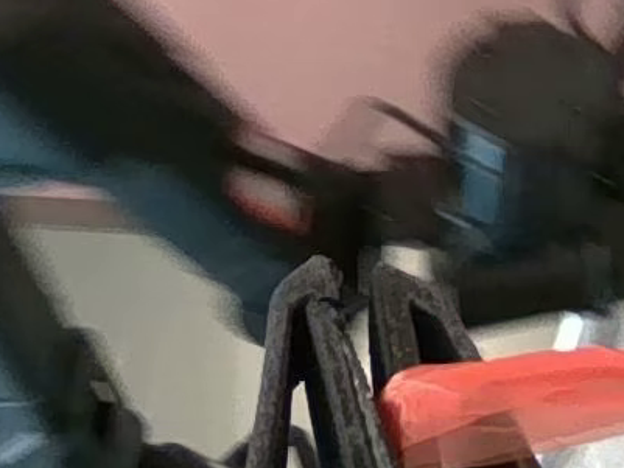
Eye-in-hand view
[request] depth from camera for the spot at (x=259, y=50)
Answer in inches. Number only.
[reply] 27.2
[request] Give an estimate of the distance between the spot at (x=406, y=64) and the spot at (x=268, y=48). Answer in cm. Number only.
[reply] 10.1
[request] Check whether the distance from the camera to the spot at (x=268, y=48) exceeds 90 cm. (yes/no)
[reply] no
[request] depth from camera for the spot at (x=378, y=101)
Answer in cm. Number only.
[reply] 73.8
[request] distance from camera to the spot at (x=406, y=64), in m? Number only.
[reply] 0.722
